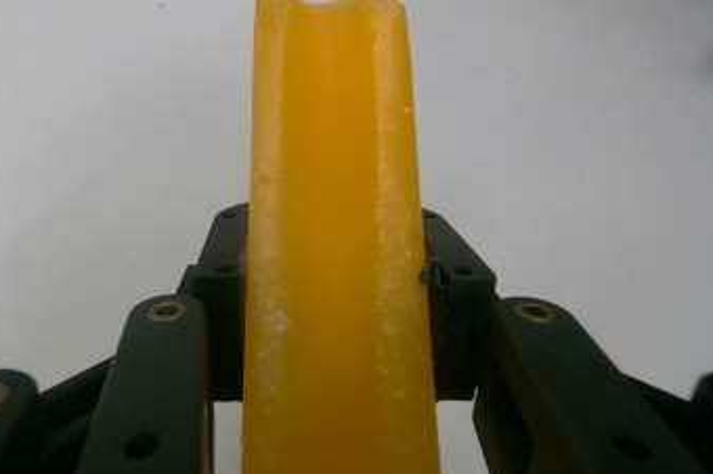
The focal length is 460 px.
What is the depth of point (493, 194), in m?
0.235
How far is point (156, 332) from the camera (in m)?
0.071
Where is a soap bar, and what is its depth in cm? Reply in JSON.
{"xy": [340, 426], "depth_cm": 7.3}
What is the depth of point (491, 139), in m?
0.245
